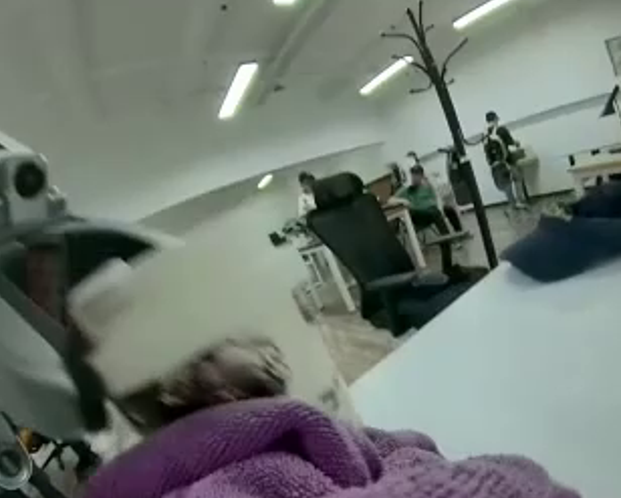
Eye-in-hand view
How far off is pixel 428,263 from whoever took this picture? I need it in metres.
3.605 metres
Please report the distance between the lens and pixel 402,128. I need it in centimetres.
599.4 centimetres
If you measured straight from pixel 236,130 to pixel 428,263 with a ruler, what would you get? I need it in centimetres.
383.3 centimetres
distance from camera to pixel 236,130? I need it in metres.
5.266 metres
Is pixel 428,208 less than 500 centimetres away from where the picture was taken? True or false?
true
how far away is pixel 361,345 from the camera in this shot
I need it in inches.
84.2 inches
